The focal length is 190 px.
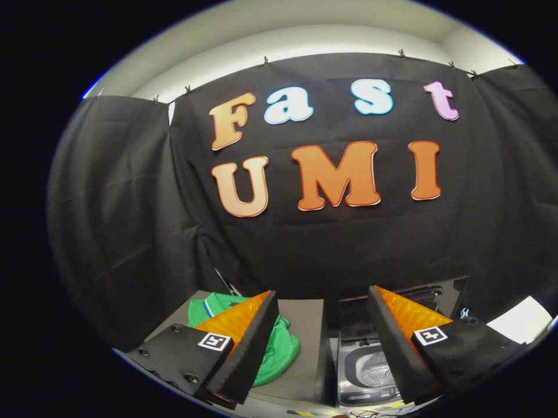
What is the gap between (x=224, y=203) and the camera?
106.3cm

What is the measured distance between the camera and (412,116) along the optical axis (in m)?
0.658

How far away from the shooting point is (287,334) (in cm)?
29.2

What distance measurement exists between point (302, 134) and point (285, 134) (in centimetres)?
8.8

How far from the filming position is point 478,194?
0.574 meters

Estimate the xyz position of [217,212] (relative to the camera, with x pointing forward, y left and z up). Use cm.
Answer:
(110.9, 37.6, -2.2)

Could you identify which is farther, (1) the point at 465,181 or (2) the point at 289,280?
(2) the point at 289,280

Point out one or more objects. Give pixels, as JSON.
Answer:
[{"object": "washer", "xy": [372, 372]}]

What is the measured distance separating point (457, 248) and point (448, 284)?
0.650 m

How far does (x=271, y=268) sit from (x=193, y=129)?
1.110 meters

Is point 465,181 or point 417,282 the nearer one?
point 465,181

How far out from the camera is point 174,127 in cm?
104.9

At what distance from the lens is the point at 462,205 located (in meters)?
0.630

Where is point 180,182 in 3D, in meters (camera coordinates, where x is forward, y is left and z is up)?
(1.067, 0.624, 0.193)

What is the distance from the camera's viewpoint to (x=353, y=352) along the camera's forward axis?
36.4cm

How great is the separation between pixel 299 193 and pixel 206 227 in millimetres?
653

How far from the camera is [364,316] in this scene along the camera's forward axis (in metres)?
0.370
